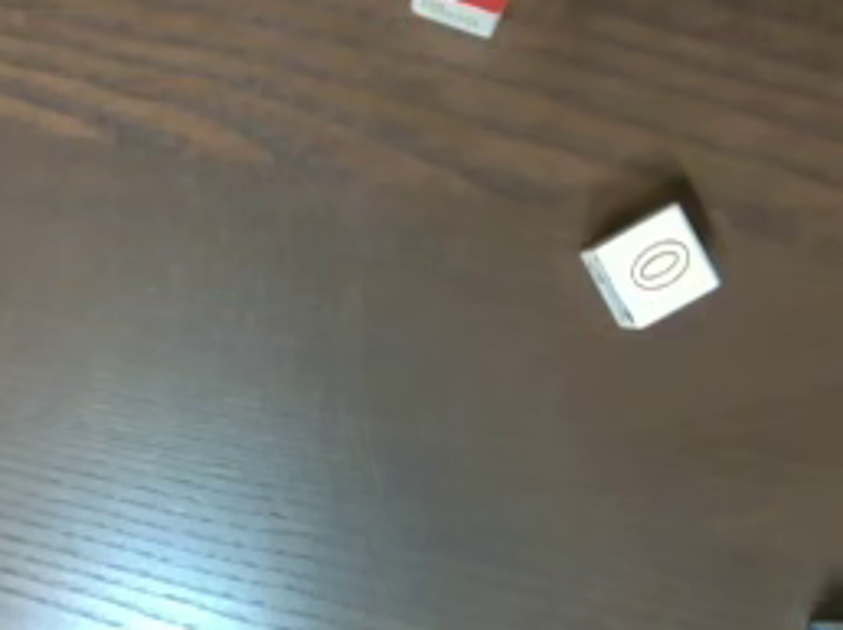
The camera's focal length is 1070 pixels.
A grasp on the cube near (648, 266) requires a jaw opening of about 3.4 centimetres.
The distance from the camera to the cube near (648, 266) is 34.3 centimetres.
